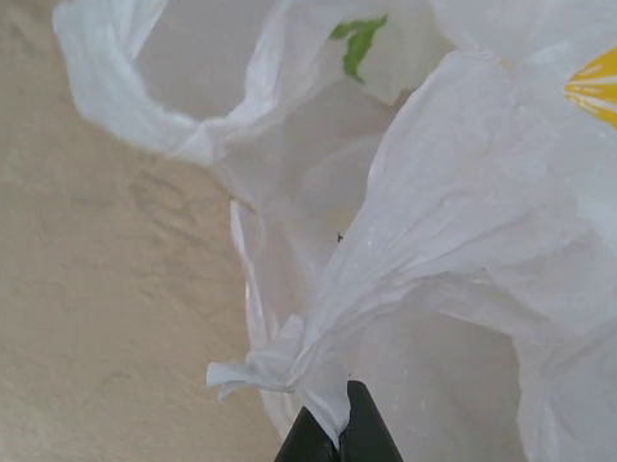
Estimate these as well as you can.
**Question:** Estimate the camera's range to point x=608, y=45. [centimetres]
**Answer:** ~26.3 centimetres

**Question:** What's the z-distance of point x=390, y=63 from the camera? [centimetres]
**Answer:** ~25.6 centimetres

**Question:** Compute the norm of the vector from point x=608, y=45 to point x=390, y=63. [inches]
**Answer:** ~4.7 inches

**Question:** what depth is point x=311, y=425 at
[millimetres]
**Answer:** ~73 millimetres

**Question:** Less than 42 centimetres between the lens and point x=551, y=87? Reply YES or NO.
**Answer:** YES

